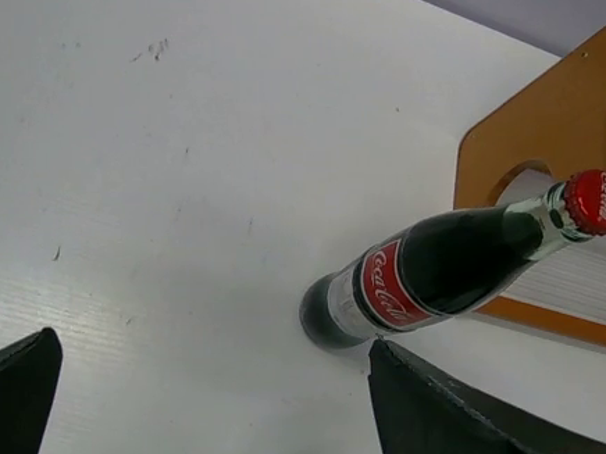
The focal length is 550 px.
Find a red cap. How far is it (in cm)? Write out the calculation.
Location: (595, 200)
Endpoints: (596, 170), (596, 233)
Span in the image = 233 - 170 = 63 px
Actual span ≈ 2.7 cm
Depth = focal length × actual span / span in the image = 550 × 2.7 / 63 = 23.6 cm
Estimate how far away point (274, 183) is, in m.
0.50
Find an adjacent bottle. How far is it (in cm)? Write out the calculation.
Location: (441, 267)
Endpoints: (447, 213), (480, 304)
Span in the image = √((480 - 447)² + (304 - 213)²) = 97 px
Actual span ≈ 5.3 cm
Depth = focal length × actual span / span in the image = 550 × 5.3 / 97 = 30.1 cm
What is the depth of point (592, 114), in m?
0.39
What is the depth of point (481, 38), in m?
0.60
